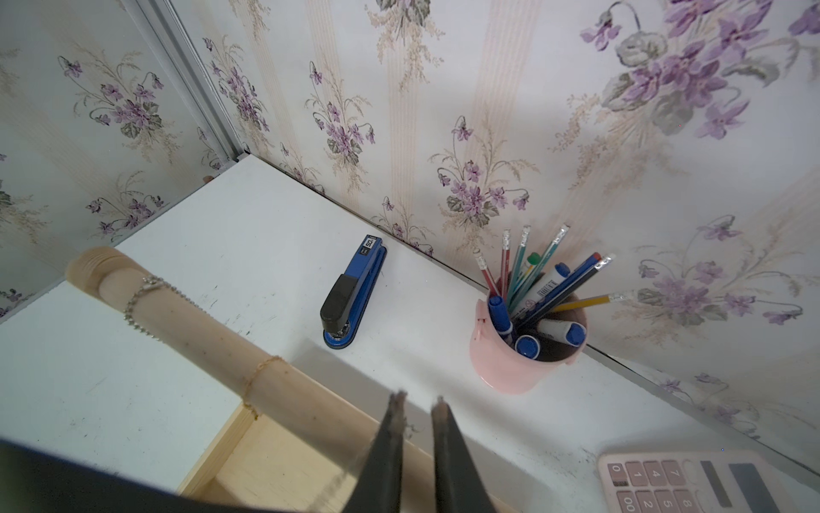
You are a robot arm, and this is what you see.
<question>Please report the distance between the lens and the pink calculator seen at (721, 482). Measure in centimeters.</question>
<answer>Looks like 27.3 cm.</answer>
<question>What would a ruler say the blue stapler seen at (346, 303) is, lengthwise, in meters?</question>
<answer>I make the blue stapler seen at (346, 303) about 0.152 m.</answer>
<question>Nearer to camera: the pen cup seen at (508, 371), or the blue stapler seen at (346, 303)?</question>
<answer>The pen cup is closer.</answer>
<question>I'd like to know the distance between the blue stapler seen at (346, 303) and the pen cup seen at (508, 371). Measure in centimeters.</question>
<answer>Looks like 19.1 cm.</answer>
